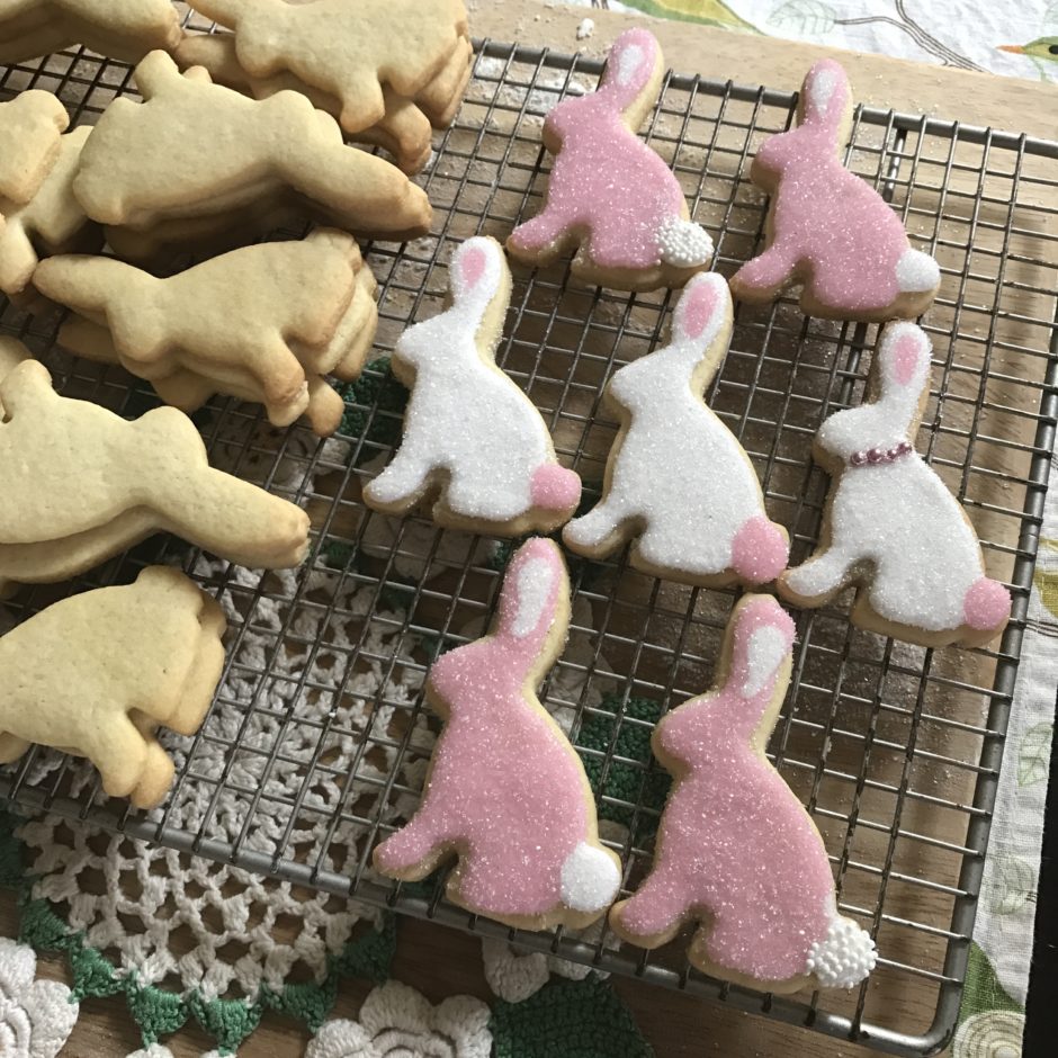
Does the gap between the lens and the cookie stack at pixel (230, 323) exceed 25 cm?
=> yep
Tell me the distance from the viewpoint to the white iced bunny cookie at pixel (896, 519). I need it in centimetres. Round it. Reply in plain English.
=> I'd estimate 43 cm.
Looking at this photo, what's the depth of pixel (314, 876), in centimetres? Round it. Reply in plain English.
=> About 42 cm.
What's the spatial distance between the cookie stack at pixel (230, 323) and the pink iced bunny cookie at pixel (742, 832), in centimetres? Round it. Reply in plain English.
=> I'd say 18 cm.
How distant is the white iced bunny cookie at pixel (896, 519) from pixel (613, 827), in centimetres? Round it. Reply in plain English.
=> Roughly 10 cm.
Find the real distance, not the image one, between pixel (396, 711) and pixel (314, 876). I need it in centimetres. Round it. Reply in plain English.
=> Estimated: 5 cm.
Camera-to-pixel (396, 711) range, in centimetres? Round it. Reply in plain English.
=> Approximately 45 cm.
